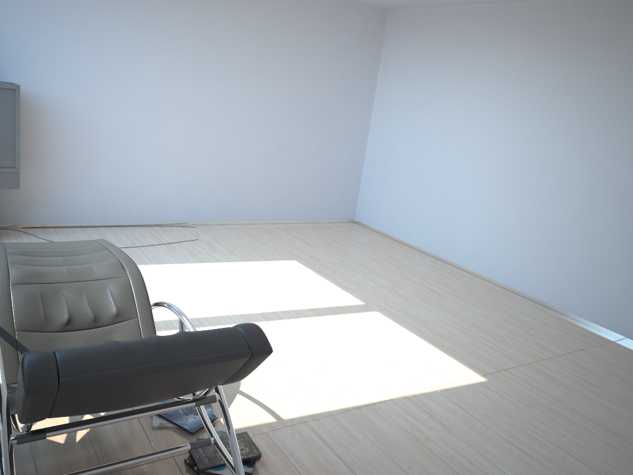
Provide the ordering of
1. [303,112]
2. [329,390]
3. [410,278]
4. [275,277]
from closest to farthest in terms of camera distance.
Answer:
[329,390] → [275,277] → [410,278] → [303,112]

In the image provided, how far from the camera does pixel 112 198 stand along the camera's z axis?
6.04 m

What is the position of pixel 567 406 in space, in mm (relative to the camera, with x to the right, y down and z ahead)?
(1652, 1111, 3604)

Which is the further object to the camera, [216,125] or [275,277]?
[216,125]

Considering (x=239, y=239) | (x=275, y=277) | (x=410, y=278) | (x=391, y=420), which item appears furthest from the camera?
(x=239, y=239)

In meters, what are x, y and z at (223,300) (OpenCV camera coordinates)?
(-0.77, 0.52, 4.53)

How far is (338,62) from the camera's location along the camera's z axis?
23.4ft

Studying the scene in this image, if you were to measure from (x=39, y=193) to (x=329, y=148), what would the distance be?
142 inches

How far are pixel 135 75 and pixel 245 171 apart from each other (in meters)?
1.72

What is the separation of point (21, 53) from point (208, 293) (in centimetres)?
296

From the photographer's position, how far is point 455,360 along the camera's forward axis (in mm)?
4044

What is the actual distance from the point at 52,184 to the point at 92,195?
0.41 metres

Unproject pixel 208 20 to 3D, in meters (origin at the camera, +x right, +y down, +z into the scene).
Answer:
(-1.19, -2.39, 6.06)

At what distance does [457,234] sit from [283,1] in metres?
3.43

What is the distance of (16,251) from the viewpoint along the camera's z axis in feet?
9.72

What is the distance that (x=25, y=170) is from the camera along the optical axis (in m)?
5.49

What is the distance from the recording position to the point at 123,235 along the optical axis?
5.85 metres

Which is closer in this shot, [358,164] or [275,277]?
[275,277]

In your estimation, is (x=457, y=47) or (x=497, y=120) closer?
(x=497, y=120)

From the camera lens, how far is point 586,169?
5.14m

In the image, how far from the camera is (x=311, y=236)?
6922 mm

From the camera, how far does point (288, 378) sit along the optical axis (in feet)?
11.3

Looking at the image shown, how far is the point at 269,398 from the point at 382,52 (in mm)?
5593
